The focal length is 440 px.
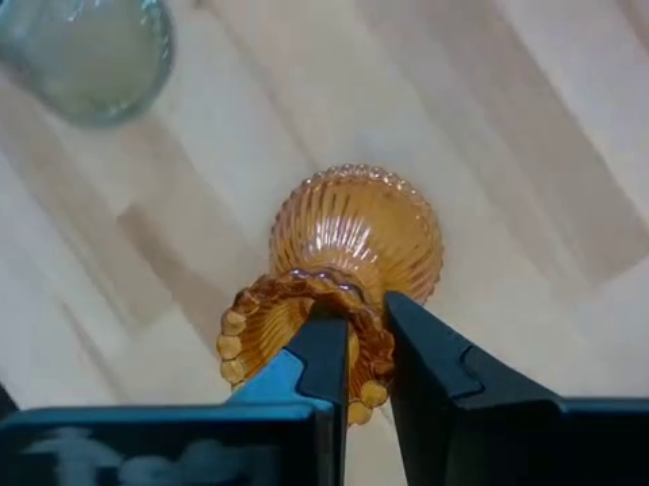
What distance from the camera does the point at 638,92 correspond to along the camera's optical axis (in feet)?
0.52

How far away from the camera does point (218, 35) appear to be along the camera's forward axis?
6.43 inches

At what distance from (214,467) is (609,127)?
0.594 feet

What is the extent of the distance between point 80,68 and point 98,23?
18 millimetres

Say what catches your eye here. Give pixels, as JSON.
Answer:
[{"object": "amber glass holder", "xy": [353, 243]}]

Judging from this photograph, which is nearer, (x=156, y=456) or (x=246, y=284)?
(x=156, y=456)

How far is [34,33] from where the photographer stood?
16.8cm

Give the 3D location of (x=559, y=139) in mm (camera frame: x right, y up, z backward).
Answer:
(89, 39, -164)

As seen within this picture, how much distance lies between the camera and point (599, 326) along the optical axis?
17.3 centimetres

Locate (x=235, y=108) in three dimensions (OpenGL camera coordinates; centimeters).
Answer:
(-3.3, 5.1, -16.7)

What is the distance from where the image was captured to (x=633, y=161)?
0.16 m

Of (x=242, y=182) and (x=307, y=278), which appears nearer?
(x=307, y=278)

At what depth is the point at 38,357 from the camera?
187 millimetres

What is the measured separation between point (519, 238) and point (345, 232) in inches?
3.32

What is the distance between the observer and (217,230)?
0.570 feet

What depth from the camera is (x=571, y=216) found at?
0.551 feet

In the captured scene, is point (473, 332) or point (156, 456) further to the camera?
point (473, 332)

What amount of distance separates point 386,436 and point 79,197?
16.0 cm
